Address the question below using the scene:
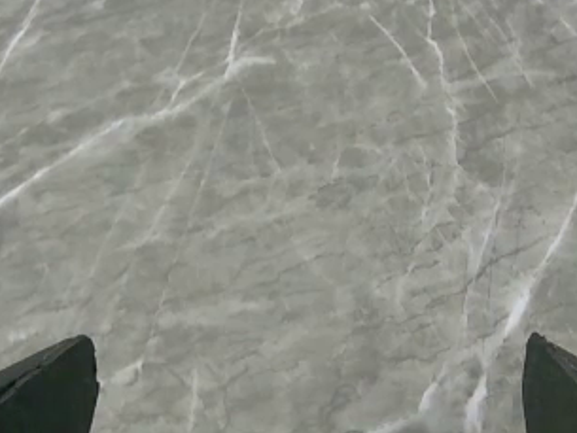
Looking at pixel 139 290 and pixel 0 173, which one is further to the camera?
pixel 0 173

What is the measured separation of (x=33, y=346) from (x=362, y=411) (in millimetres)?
125

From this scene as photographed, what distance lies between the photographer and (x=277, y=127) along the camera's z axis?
1.068 feet

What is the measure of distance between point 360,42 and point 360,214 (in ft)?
0.327

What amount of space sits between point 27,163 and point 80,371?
0.214m

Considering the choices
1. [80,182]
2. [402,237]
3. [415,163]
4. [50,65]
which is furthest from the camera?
[50,65]

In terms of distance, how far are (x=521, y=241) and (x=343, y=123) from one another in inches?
3.68

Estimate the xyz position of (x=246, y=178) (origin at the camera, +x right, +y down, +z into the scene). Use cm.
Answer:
(-1.7, -1.5, 31.1)

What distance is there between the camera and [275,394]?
0.823 ft

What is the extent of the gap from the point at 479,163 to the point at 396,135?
0.123 feet

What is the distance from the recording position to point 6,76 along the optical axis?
0.375m

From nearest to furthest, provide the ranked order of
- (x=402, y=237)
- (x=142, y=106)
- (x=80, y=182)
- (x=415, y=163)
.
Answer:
(x=402, y=237), (x=415, y=163), (x=80, y=182), (x=142, y=106)

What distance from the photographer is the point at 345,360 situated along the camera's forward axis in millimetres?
254

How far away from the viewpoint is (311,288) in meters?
0.274

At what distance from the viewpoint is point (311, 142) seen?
12.51 inches

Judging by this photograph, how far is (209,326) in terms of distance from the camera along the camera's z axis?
0.271 metres

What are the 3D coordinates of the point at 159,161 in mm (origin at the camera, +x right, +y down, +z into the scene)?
(-55, -23, 324)

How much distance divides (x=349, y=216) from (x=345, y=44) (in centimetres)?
10.1

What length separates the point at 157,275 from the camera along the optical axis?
289 millimetres

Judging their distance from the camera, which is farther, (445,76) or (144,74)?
(144,74)

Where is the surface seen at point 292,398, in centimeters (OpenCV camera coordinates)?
(0.1, 6.1, 24.9)

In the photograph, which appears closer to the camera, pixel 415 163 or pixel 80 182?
pixel 415 163

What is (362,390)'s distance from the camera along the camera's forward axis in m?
0.246
